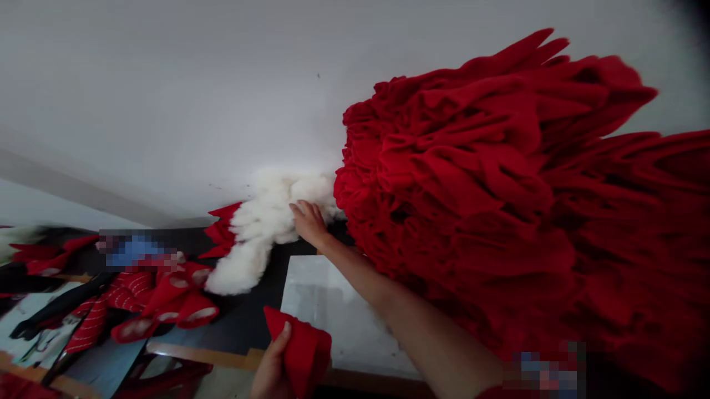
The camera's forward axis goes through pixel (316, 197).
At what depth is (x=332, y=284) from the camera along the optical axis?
0.471 metres

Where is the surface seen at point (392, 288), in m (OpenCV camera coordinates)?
(0.109, 0.174, 0.252)

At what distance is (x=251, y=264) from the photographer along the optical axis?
488 millimetres

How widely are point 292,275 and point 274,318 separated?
0.200m

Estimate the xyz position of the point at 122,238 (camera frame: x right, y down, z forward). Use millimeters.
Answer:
(-897, 249, 804)

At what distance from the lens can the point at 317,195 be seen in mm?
502

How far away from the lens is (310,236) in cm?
37.5

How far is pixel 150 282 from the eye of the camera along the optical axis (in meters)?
0.590

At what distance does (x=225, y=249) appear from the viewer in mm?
588

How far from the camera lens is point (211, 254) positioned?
619mm

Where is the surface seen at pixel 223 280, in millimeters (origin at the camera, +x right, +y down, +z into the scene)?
(-259, 308, 487)

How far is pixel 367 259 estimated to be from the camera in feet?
0.970

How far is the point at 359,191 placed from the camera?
0.294 meters
